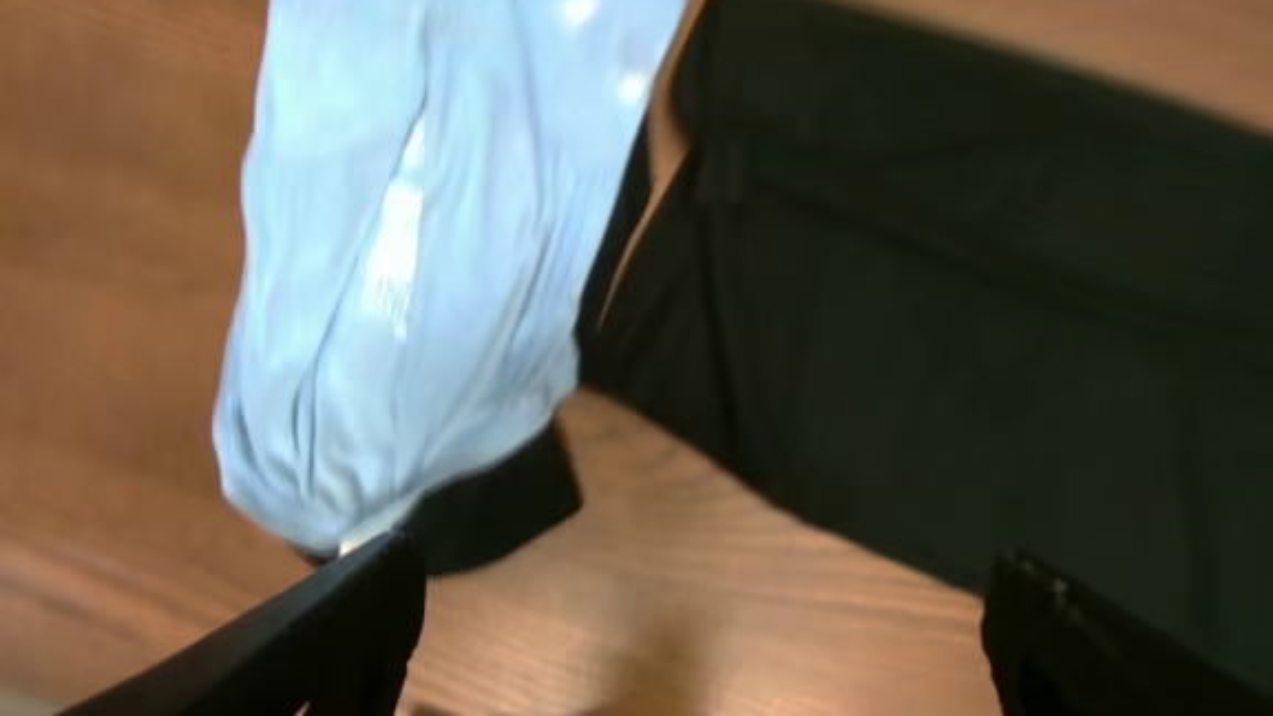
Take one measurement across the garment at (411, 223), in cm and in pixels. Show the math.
Actual span ≈ 20.2 cm
Opposite edges: (244, 201), (596, 248)
Apparent span = sqrt((596 - 244)^2 + (248 - 201)^2) = 355 px
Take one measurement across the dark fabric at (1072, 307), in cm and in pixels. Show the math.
Actual span ≈ 31.7 cm
Opposite edges: (977, 589), (1144, 95)
Apparent span = sqrt((1144 - 977)^2 + (589 - 95)^2) = 521 px
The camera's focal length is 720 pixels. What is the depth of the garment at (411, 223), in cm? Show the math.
Depth = focal length * actual span / apparent span = 720 * 20.2 / 355 = 41.0 cm
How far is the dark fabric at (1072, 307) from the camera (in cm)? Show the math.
Depth = focal length * actual span / apparent span = 720 * 31.7 / 521 = 43.8 cm
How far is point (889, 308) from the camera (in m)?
0.431
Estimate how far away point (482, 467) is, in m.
0.406
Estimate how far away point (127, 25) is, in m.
0.430
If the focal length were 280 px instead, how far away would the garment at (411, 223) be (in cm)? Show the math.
Depth = focal length * actual span / apparent span = 280 * 20.2 / 355 = 15.9 cm
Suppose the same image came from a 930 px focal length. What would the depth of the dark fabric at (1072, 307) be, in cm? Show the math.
Depth = focal length * actual span / apparent span = 930 * 31.7 / 521 = 56.6 cm
